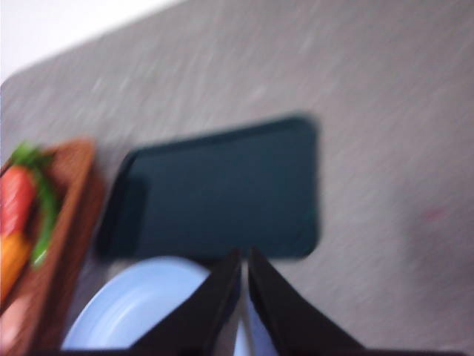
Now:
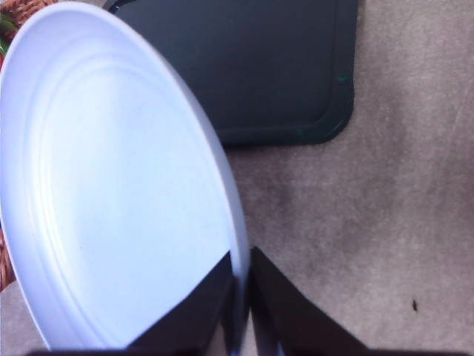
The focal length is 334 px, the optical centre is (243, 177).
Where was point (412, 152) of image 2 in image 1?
[364, 268]
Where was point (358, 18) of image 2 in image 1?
[321, 174]
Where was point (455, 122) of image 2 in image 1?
[391, 247]
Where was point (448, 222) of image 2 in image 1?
[395, 321]
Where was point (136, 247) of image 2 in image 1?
hidden
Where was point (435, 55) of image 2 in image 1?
[373, 201]
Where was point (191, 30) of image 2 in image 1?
[201, 174]
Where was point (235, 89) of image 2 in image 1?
[233, 217]
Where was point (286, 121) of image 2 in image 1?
[272, 242]
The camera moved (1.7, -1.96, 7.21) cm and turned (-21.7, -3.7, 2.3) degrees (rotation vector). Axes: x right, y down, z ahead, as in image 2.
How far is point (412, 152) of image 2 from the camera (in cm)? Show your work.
In image 1: (364, 268)
Lens distortion: small
Corrected for the turn = (364, 268) rotated by (21.7, 3.7, -2.3) degrees = (387, 134)
Parallax in x = 387 - 412 = -25 px
Pixels from centre = 387 - 243 = 144 px
Depth = (focal length · move right - pixels from centre · move ahead) / parallax = (334 · 1.7 - 144 · 7.21) / (-25) = (567.8 - 1038.24) / (-25) = -470.44 / (-25) = 18.8 cm
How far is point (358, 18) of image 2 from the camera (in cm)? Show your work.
In image 1: (321, 174)
Lens distortion: small
Corrected for the turn = (321, 174) rotated by (21.7, 3.7, -2.3) degrees = (349, 35)
Parallax in y = 35 - 18 = 17 px
Pixels from centre = 35 - 177 = -142 px
Depth = (focal length · move down - pixels from centre · move ahead) / parallax = (334 · (-1.96) - (-142) · 7.21) / 17 = (-654.64 - (-1023.82)) / 17 = 369.18 / 17 = 21.7 cm
